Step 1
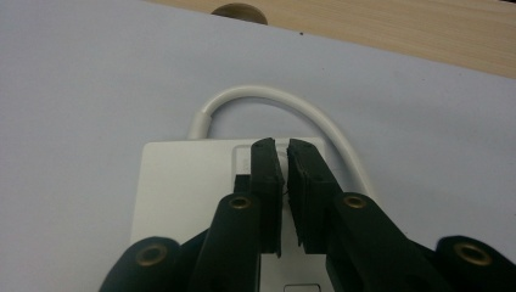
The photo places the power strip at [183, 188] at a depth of 0.114 metres.
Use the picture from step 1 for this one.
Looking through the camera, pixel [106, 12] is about 0.185 metres away.
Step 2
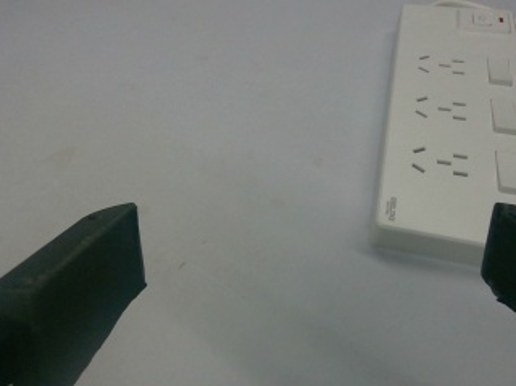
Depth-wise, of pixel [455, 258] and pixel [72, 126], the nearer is pixel [455, 258].
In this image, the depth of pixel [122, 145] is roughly 0.269 metres.
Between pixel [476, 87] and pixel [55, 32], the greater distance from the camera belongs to pixel [55, 32].
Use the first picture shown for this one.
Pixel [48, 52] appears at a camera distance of 0.174 metres.
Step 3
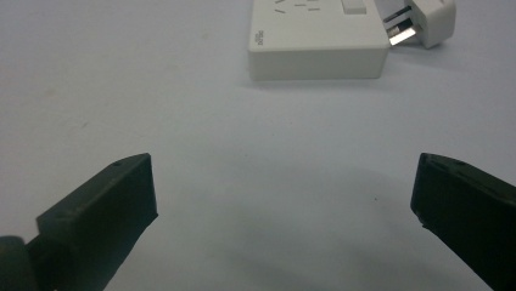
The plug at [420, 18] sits 0.170 metres from the camera.
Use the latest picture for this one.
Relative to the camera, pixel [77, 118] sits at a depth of 0.175 metres.
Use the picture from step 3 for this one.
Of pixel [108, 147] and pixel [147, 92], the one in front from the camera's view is pixel [108, 147].
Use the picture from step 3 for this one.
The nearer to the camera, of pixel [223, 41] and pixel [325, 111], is pixel [325, 111].
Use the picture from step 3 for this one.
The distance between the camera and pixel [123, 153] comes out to 0.155 metres.
